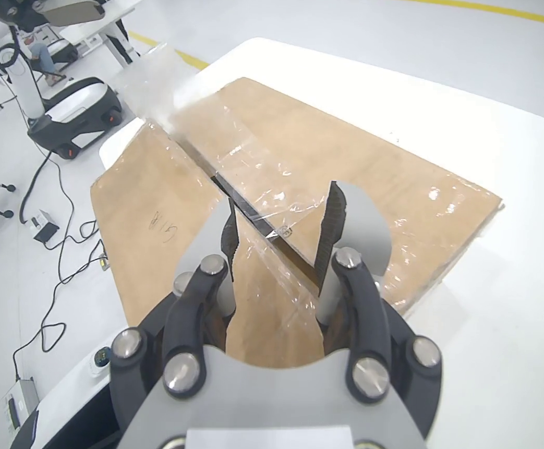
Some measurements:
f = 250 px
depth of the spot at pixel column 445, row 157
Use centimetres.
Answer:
About 34.4 centimetres
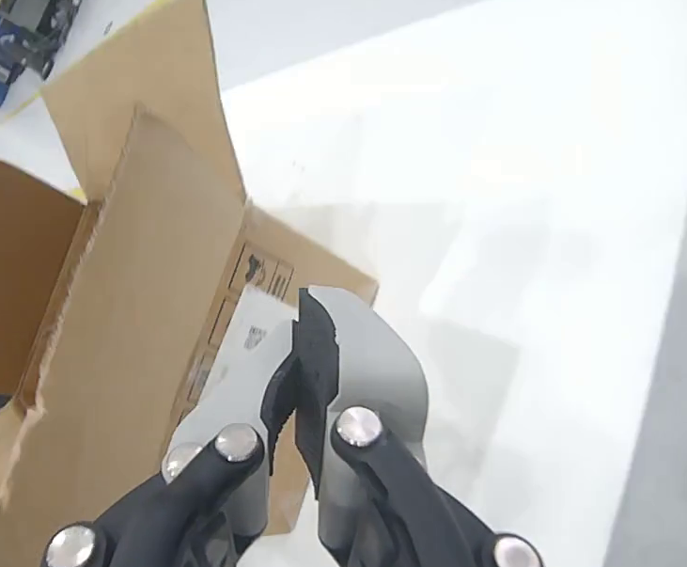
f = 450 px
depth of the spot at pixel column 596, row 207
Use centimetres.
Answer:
About 31.6 centimetres
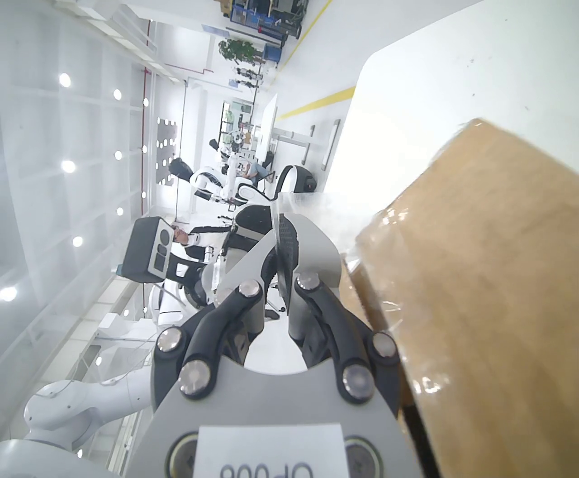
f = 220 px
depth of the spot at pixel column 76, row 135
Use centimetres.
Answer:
About 398.9 centimetres
